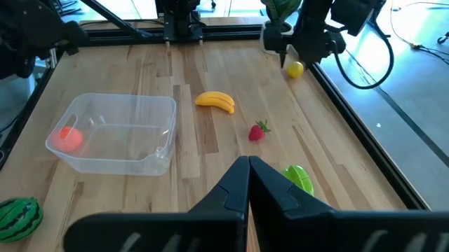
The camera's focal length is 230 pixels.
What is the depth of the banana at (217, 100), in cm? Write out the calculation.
Actual size ≈ 8.7 cm
Edge pixels: (198, 95), (233, 105)
Size in the image = √((233 - 198)² + (105 - 95)²) = 36 px
Depth = focal length × actual size / size in the image = 230 × 8.7 / 36 = 55.6 cm
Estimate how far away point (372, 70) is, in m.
2.294
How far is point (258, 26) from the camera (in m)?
0.808
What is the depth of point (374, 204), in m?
0.418
